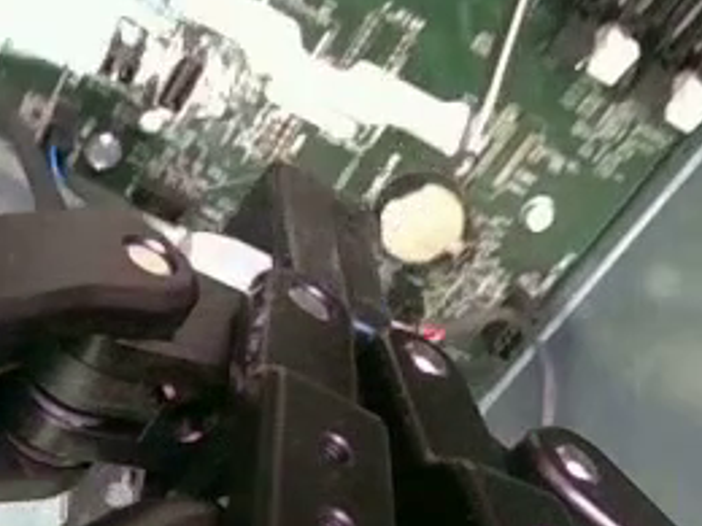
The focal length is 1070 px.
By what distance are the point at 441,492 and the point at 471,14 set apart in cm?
15.0

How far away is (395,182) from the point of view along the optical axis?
24.9cm

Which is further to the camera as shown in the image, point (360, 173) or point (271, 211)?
point (360, 173)

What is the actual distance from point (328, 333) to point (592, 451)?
0.04 metres

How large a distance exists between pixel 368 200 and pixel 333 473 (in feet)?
0.55

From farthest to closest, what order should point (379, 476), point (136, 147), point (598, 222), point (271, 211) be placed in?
point (598, 222)
point (136, 147)
point (271, 211)
point (379, 476)

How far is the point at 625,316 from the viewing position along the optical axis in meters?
0.25

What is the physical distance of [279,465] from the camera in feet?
0.28

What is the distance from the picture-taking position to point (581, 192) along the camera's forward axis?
25.7cm

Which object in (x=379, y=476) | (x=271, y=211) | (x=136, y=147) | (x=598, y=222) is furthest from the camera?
(x=598, y=222)

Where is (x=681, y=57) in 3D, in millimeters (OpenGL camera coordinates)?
(68, 43, -232)

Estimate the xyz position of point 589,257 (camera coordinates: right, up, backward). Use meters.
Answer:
(0.056, 0.001, -0.263)

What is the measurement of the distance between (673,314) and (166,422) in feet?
0.49

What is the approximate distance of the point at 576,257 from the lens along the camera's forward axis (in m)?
0.27

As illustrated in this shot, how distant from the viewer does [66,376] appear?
0.10 metres

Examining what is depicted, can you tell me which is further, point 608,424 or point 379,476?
point 608,424

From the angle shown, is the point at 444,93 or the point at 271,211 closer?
the point at 271,211

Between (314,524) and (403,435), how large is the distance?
33 mm

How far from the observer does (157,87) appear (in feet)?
0.75

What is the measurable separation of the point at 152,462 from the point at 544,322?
0.17 m

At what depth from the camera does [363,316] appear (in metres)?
0.13

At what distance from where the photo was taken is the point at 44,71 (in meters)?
0.23

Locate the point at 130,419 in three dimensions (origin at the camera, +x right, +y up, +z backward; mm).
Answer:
(-23, -16, -109)
